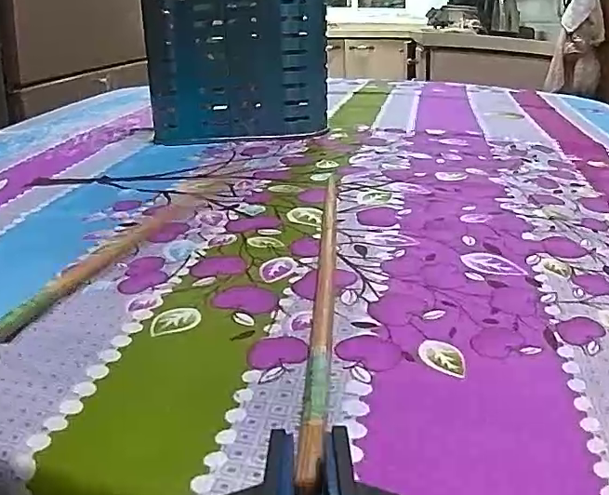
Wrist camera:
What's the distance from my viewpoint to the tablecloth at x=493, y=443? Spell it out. Thirteen centimetres
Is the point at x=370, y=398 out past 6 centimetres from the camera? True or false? True
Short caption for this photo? Gripper over a wooden stick on a table
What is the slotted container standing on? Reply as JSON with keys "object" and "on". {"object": "slotted container", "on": "tablecloth"}
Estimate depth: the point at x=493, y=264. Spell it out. Twenty-three centimetres
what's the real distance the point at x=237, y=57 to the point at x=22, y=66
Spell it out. Seventy-six centimetres
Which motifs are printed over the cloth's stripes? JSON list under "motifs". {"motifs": ["fruit", "leaves", "branches"]}
